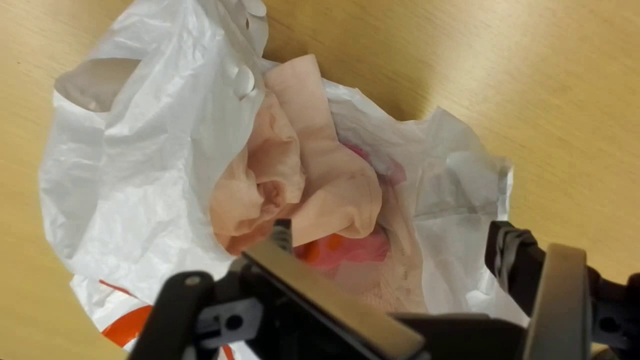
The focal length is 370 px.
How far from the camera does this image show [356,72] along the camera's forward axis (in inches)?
13.91

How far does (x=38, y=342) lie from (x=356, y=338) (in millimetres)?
781

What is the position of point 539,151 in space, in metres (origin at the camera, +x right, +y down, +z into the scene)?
(0.228, -0.032, 0.385)

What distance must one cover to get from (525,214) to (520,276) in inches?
13.15

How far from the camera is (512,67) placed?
1.121 feet

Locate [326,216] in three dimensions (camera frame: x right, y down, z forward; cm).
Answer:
(0.3, 2.7, 28.4)

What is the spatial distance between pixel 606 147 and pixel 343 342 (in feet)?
1.39

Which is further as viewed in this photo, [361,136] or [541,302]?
[361,136]

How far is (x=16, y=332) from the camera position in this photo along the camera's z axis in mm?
616

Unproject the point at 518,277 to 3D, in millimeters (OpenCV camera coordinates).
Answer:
(74, 36, 139)

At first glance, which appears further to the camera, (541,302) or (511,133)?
(511,133)

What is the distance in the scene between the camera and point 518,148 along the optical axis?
0.39m

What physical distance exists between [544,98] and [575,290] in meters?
0.32

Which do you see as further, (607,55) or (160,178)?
(607,55)

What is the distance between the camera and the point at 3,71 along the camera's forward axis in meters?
0.37

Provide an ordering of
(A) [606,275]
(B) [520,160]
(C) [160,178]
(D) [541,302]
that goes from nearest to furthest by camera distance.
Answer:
(D) [541,302] < (C) [160,178] < (B) [520,160] < (A) [606,275]

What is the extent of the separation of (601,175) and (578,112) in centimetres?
8.7

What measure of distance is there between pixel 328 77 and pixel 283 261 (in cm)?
27.6

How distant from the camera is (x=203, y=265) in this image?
199 mm

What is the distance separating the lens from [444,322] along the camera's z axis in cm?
9.2

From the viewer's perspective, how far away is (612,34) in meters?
0.32

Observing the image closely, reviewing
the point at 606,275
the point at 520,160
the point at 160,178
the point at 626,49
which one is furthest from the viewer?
the point at 606,275

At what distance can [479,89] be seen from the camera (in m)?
0.35
